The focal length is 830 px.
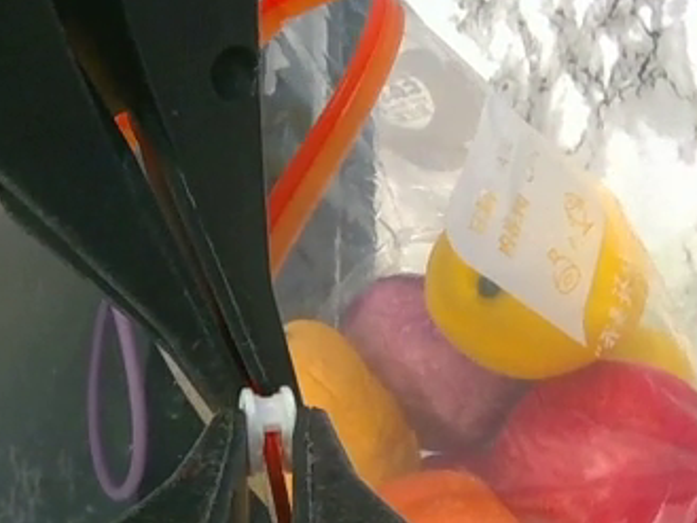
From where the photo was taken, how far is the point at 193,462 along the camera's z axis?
11.1cm

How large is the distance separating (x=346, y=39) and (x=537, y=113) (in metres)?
0.142

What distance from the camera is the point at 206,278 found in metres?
0.141

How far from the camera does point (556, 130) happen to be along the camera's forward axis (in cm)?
44.3

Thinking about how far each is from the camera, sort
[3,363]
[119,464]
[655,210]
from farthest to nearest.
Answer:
[3,363]
[119,464]
[655,210]

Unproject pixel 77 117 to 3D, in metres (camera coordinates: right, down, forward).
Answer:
(-0.037, -0.020, 0.114)

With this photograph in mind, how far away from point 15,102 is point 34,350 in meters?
0.505

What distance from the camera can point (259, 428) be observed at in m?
0.148

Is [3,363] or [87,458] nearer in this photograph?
[87,458]

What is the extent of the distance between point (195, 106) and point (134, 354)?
0.425m

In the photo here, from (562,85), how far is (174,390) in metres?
0.282

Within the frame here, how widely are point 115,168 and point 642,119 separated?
355 mm

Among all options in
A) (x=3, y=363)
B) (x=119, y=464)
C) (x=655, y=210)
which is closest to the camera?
(x=655, y=210)

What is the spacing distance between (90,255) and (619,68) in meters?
0.372

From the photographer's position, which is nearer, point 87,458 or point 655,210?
point 655,210

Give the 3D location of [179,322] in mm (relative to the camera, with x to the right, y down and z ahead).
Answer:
(-29, 10, 139)

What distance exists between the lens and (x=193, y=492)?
9.8cm

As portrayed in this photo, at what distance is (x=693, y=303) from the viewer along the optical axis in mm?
379

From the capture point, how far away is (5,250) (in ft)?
2.057

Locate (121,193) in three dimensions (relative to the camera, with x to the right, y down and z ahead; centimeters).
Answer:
(-3.4, -1.0, 12.4)

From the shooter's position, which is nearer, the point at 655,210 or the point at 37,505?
the point at 655,210

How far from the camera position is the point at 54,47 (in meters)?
0.104

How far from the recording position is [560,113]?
0.446 m
